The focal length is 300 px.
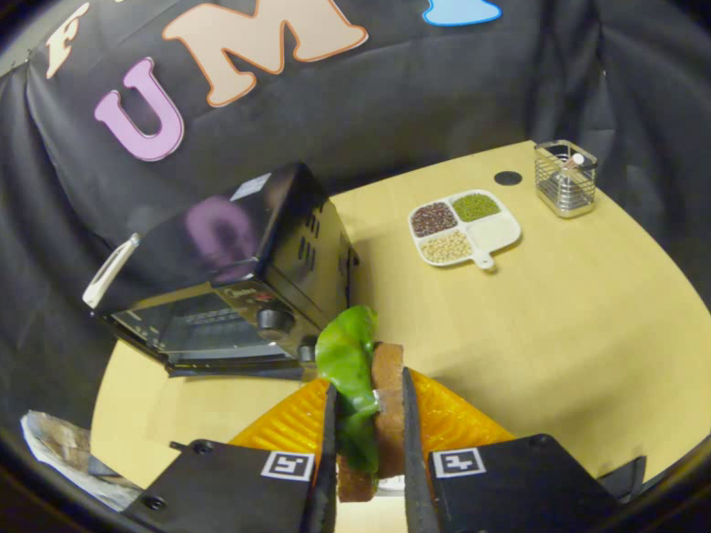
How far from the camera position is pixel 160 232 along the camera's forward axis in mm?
400

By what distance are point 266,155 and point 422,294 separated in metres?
0.520

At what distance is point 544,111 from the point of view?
1.675 feet

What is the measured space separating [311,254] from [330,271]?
1.87 inches

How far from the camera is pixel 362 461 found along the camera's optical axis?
96mm

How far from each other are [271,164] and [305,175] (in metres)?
0.346

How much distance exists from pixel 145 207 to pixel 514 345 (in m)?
0.994

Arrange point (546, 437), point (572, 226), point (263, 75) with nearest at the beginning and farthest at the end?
1. point (546, 437)
2. point (572, 226)
3. point (263, 75)

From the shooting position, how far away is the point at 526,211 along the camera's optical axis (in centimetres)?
43.2

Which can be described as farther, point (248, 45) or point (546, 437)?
point (248, 45)

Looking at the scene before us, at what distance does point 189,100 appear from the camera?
0.504 metres

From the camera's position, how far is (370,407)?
0.113 m

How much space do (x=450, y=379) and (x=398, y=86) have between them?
0.597 meters

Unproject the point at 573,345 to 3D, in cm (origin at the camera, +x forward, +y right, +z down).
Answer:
(26.6, 24.8, 10.8)

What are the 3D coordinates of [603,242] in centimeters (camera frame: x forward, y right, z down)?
(33.6, 37.3, -3.8)

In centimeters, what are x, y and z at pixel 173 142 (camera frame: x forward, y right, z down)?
(59.5, -47.1, -35.5)

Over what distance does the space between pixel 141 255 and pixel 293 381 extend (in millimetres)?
306

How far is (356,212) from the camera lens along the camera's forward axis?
1.945 feet

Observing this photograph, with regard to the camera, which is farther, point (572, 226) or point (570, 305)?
point (572, 226)

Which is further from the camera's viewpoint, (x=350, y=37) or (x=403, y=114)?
(x=403, y=114)

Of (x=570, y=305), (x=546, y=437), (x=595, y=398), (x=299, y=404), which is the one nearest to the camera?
(x=546, y=437)

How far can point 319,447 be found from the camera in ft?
0.254

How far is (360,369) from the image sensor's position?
0.421 feet
